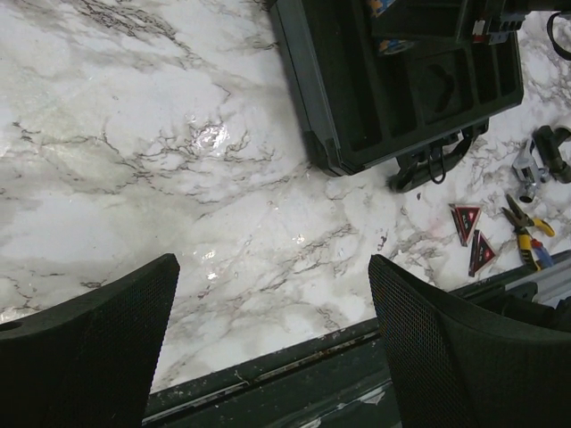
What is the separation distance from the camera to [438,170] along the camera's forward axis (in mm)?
423

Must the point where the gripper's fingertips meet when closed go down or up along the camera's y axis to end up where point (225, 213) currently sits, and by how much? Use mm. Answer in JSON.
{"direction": "up", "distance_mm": 23}

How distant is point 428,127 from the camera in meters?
0.367

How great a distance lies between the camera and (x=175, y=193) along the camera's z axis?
29.1cm

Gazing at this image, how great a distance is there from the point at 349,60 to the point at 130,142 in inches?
8.34

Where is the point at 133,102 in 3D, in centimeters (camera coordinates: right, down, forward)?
(-12.1, -9.0, 27.0)

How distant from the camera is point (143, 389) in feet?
0.376

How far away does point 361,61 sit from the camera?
0.322 metres

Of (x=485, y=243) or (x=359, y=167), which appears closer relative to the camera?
(x=359, y=167)

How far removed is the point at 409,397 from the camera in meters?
0.103

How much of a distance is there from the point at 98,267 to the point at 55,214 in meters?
0.049

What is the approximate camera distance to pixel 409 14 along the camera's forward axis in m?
0.280

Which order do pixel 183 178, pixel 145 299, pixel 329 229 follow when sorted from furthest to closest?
1. pixel 329 229
2. pixel 183 178
3. pixel 145 299

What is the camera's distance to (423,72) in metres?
0.376

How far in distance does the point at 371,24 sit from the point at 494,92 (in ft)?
0.707

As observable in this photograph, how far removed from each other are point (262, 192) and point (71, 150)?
0.518 feet

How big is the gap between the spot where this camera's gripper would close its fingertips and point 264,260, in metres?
0.191

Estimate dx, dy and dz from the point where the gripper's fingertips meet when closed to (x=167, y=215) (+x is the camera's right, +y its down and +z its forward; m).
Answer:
(-0.094, -0.021, 0.140)

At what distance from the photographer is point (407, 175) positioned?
38.5 cm

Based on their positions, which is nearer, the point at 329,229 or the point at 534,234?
the point at 329,229

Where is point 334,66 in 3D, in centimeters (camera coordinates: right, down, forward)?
(4.3, -14.2, 32.5)

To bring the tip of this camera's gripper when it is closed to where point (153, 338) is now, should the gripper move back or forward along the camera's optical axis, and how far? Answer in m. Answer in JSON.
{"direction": "back", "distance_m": 0.026}

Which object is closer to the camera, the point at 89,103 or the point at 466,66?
the point at 89,103

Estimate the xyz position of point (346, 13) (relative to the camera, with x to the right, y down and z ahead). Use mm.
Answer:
(53, -186, 315)

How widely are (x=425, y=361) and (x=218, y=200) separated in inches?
9.72

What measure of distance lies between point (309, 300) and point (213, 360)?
0.112 m

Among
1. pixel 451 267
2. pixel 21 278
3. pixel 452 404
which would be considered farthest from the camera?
pixel 451 267
